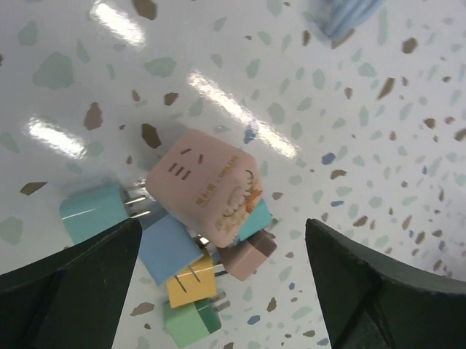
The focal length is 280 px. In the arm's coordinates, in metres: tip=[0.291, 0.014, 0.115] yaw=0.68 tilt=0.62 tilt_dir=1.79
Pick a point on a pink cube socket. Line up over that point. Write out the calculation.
Pink cube socket: pixel (206, 181)
Where the gripper would land: (216, 214)
Gap right in the picture ≈ -0.001 m
Gap up in the picture ≈ 0.014 m
Picture right, in the arm's axes = (cos(yaw), sin(yaw)) = (cos(0.68), sin(0.68)) = (0.778, 0.629)
Picture up, in the arm's axes = (-sin(yaw), cos(yaw)) = (-0.629, 0.778)
Move = gap right × picture right + gap up × picture up = -0.001 × (0.778, 0.629) + 0.014 × (-0.629, 0.778) = (-0.010, 0.010) m
Goal = tip + move = (0.291, 0.014) + (-0.010, 0.010) = (0.281, 0.024) m
Length of the move = √((-0.010)² + 0.010²) = 0.014 m
Lined up to begin with (within 0.02 m)? 0.014 < 0.02, so yes
